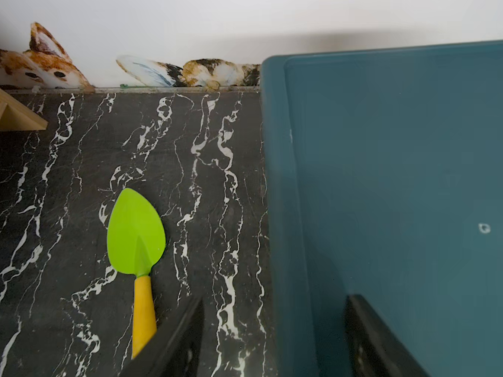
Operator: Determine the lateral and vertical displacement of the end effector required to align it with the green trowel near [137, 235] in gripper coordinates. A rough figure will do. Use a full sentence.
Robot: To center the green trowel near [137, 235] on the tool axis, the gripper moves 0.18 m to the left and 0.13 m down.
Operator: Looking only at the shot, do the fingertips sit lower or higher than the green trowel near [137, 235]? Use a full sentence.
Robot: In the shot, the fingertips appear lower than the green trowel near [137, 235].
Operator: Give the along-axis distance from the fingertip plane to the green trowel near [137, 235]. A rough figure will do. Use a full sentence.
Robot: The forward offset of the green trowel near [137, 235] from the gripper's fingertips along the gripper's axis is 0.19 m.
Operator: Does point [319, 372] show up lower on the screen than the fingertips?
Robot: Yes.
